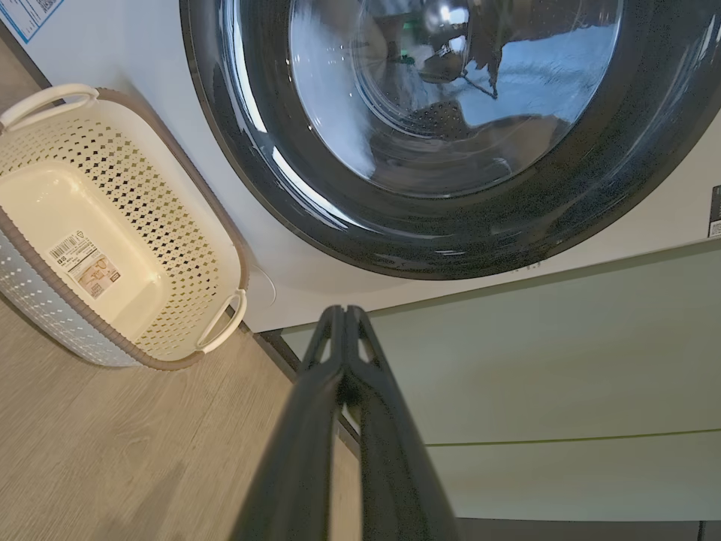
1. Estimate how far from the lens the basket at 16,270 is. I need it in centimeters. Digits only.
31.9
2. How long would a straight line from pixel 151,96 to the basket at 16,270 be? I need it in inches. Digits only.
9.7
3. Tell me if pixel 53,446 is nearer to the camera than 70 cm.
Yep
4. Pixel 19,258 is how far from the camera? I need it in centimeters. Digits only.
30.2
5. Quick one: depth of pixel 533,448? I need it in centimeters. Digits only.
75.0
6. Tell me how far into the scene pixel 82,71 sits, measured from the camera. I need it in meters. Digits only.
0.420
